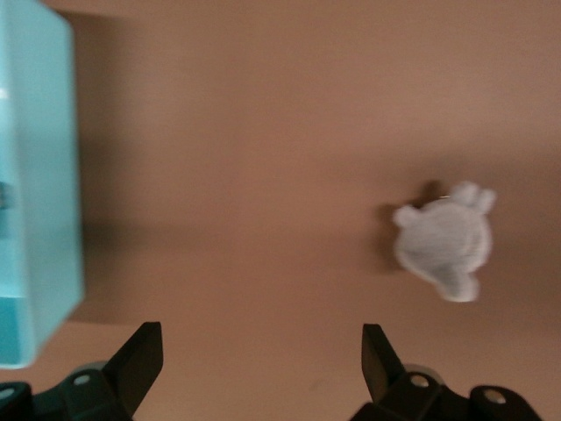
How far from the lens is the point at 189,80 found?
33.5 cm

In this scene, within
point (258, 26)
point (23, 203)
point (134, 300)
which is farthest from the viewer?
point (134, 300)

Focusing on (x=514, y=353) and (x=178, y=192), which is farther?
(x=514, y=353)

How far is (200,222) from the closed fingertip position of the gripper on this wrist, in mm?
228

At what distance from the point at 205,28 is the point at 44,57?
0.14 metres

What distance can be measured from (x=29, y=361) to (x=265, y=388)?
0.841ft

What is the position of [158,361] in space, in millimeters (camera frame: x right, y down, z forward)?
(-55, 65, 148)

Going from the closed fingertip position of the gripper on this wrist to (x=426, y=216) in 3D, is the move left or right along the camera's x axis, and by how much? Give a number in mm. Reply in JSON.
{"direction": "right", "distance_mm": 155}

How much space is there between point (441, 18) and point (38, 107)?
0.38 meters

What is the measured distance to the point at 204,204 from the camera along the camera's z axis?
0.37 metres

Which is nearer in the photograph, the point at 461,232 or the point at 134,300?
the point at 461,232

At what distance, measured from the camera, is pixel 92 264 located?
1.242 feet

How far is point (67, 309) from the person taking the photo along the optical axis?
35.6 centimetres

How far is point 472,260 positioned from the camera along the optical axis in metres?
0.33

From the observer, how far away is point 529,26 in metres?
0.33

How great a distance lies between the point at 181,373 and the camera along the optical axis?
41.7 cm

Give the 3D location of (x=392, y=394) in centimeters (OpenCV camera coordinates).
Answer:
(3.2, 5.3, 9.9)

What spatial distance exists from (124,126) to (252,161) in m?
0.13

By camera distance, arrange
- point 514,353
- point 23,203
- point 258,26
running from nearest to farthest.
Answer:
point 23,203 < point 258,26 < point 514,353

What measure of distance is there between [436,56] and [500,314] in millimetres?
312

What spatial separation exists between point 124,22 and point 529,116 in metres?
0.42

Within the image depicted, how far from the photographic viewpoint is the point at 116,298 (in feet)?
1.28

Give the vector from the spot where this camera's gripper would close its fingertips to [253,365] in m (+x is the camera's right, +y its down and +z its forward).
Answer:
(-0.026, 0.124, 0.254)

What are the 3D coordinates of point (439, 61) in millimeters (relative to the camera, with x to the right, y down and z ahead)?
(157, -153, 339)

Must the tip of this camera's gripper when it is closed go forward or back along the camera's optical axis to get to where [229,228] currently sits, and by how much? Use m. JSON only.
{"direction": "forward", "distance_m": 0.209}

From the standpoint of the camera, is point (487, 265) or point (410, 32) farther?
point (487, 265)

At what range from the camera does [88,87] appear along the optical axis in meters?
0.33
